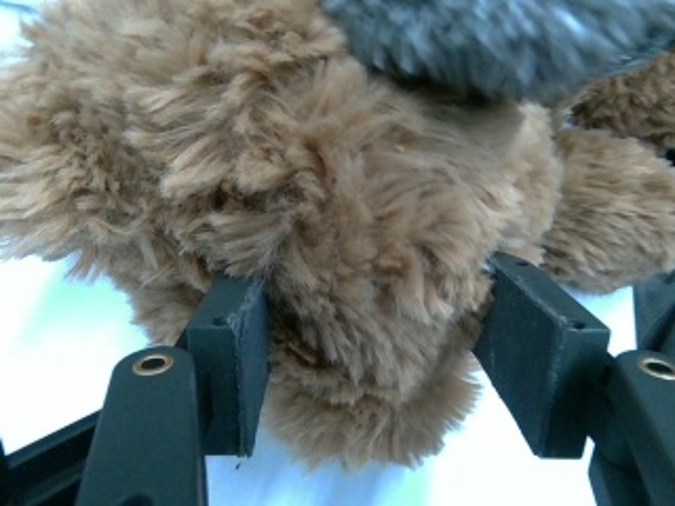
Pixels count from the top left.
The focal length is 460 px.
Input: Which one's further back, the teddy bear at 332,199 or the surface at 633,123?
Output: the surface at 633,123
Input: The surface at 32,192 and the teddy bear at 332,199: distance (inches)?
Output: Looks like 2.4 inches.
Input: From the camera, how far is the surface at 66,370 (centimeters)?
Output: Maybe 16.1 centimeters.
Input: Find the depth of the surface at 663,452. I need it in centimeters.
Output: About 5.1 centimeters.
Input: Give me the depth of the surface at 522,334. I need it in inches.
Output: 3.2 inches.
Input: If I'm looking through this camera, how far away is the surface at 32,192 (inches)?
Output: About 3.6 inches from the camera.
